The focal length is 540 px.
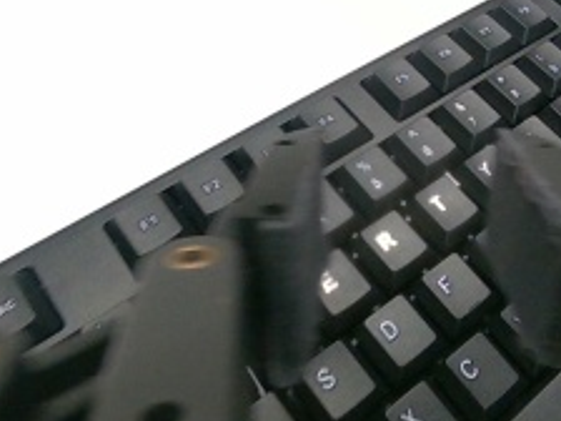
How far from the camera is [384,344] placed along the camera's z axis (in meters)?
0.125

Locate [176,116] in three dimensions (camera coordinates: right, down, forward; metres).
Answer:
(-0.034, -0.031, 0.190)

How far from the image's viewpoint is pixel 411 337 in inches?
4.94

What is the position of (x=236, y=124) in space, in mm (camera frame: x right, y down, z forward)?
(-14, -29, 187)

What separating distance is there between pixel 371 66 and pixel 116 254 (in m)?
0.096

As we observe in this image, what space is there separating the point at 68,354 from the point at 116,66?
153mm

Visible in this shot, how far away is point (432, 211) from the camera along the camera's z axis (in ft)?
0.466

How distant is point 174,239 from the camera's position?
0.143 metres

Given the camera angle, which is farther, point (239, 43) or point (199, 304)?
point (239, 43)

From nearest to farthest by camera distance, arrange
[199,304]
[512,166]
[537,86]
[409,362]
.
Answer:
[199,304] < [512,166] < [409,362] < [537,86]

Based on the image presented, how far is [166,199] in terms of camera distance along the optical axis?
15.1 cm

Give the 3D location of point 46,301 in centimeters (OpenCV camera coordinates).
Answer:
(-5.5, 2.2, 13.9)

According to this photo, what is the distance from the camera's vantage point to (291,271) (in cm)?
8.2

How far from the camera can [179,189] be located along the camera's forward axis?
151 mm

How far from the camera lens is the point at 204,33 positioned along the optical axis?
211mm

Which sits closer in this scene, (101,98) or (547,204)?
(547,204)

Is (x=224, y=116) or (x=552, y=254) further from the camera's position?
(x=224, y=116)

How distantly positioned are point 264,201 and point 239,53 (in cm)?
13.1

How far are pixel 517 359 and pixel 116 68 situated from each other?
16.3cm

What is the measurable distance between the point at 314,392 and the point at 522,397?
0.164ft

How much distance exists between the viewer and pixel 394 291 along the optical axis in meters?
0.135

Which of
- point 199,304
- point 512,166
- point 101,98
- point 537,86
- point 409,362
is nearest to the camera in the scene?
point 199,304

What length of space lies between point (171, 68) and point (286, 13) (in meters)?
0.051
